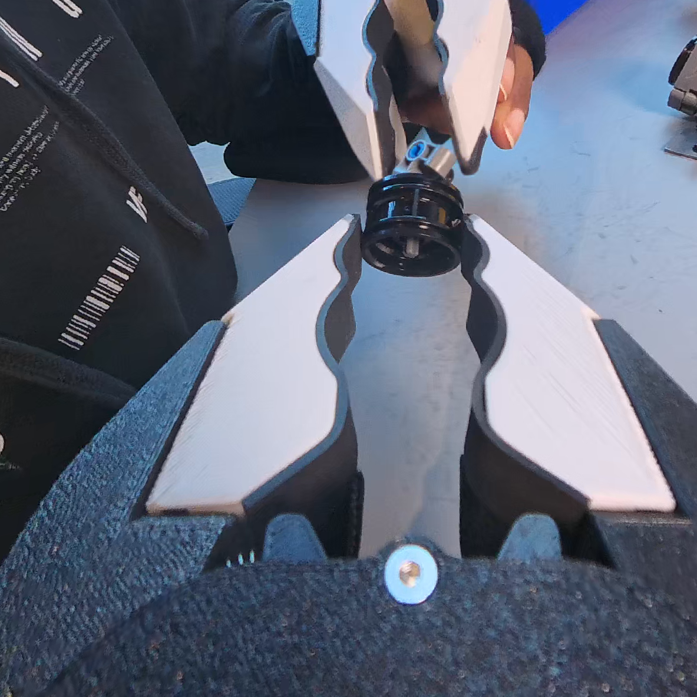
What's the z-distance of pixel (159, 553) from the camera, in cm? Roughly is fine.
7
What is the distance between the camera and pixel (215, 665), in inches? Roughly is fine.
2
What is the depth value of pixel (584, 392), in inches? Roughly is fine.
3
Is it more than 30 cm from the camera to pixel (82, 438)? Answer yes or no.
No.
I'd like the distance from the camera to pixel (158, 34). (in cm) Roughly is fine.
32
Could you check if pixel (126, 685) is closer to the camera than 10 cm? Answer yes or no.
Yes.
